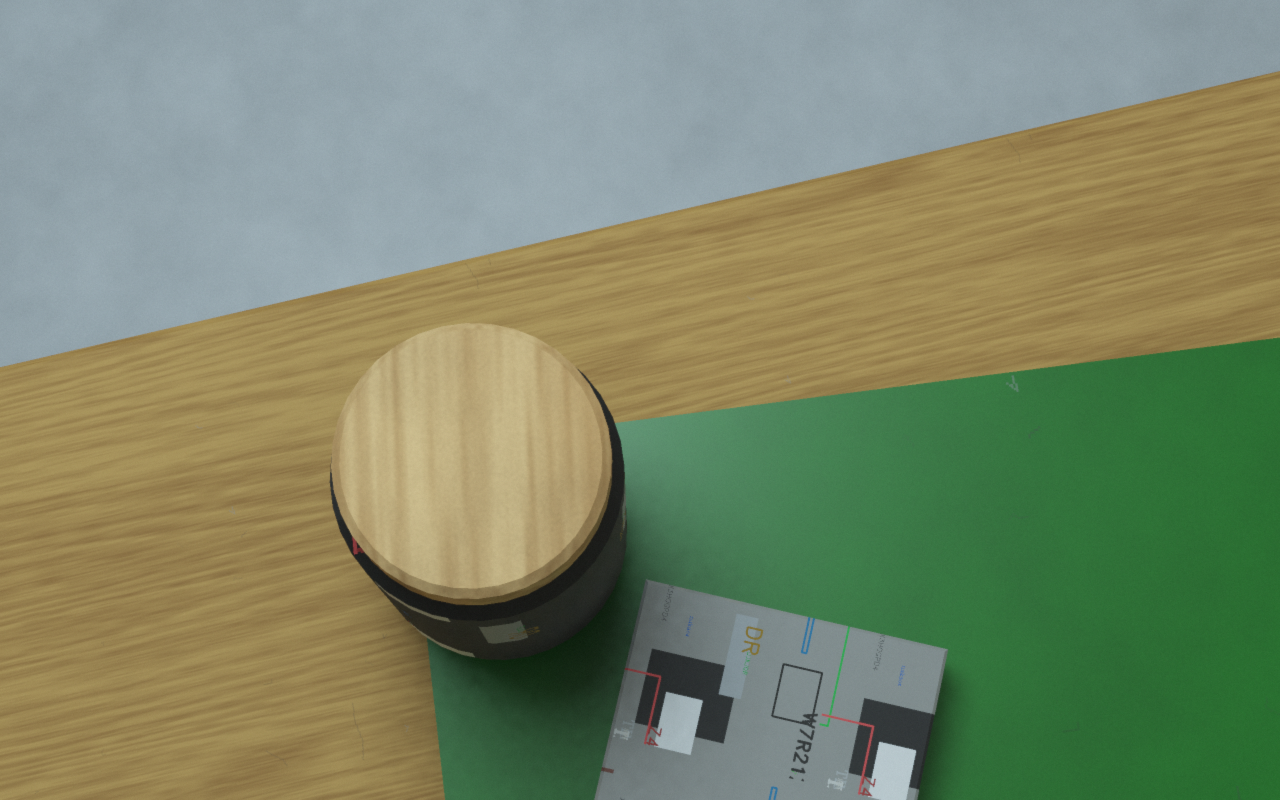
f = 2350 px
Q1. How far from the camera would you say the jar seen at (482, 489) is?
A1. About 50.6 cm.

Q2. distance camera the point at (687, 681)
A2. About 58.9 cm.

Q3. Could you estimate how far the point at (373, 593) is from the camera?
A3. About 61.7 cm.

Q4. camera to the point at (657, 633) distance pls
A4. About 59.2 cm.

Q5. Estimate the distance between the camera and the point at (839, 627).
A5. About 59.2 cm.

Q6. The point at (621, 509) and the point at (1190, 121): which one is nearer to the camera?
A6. The point at (621, 509).

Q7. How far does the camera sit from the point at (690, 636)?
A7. About 59.2 cm.

